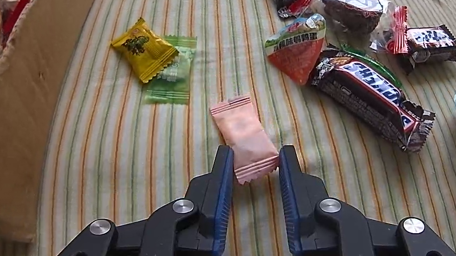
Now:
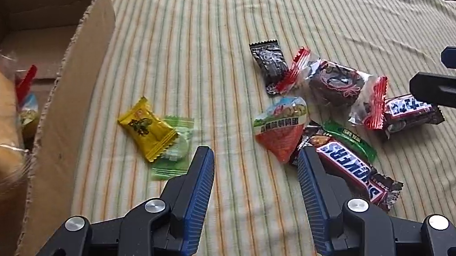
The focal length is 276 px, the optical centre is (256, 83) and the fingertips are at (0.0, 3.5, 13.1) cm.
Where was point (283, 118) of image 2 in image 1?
[299, 34]
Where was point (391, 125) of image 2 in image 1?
[415, 53]
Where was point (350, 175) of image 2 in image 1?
[377, 97]
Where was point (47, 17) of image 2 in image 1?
out of view
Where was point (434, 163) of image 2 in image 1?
out of view
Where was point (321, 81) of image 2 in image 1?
[338, 1]
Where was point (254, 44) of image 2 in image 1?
out of view
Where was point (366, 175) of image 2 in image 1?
[397, 98]
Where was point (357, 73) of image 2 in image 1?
out of view
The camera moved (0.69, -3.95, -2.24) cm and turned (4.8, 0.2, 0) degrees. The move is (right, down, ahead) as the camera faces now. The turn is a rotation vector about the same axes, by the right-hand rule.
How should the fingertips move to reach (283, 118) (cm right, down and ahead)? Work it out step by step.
Match in image 1: (299, 34)
Lens distortion: small
Without the rotation = (299, 34) rotated by (-4.8, -0.2, 0) degrees = (298, 58)
Shift in y = 58 − 118 = -60 px
Pixels from centre = 58 − 83 = -25 px
Depth = (focal length × move down − pixels from centre × move ahead) / shift = (276 × (-3.95) − (-25) × (-2.24)) / (-60) = (-1090.2 − 56) / (-60) = -1146.2 / (-60) = 19.1 cm
Right of the camera = (x − centre x) × depth / focal length = (283 − 256) × 19.1 / 276 = 1.9 cm
Down from the camera = (y − centre y) × depth / focal length = (118 − 83) × 19.1 / 276 = 2.4 cm
Offset = (right, down, depth) − fingertips = (1.9, 2.4, 19.1) − (0.0, 3.5, 13.1) = (1.9, -1.1, 6.0) cm
Would the fingertips close on that exact spot? no
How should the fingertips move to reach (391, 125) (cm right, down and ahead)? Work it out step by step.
Match in image 1: (415, 53)
Lens distortion: too large to triangulate
Estimated depth ≈ 19.3 cm
Right of the camera ≈ 10.4 cm
Down from the camera ≈ 3.3 cm
Offset = (right, down, depth) − fingertips = (10.4, 3.3, 19.3) − (0.0, 3.5, 13.1) = (10.4, -0.2, 6.2) cm
Would the fingertips close on that exact spot? no
